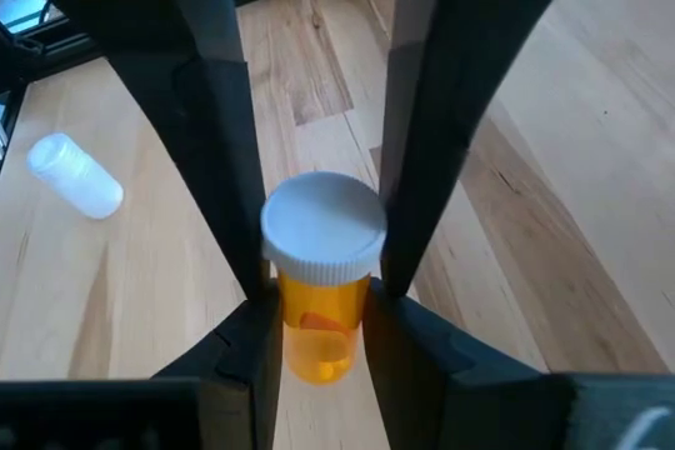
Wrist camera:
I'd like to know which is nearer the camera: the orange medicine bottle at pixel (324, 223) or the white bottle at pixel (63, 166). Answer in a sentence.
That would be the orange medicine bottle.
In three-dimensional space, how far apart are the white bottle at pixel (63, 166) and the orange medicine bottle at pixel (324, 223)? Answer in a sentence.
It's about 9.2 in.
Looking at the picture, what's the actual width of the white bottle at pixel (63, 166)? Tell me briefly.
Around 1.2 in across.
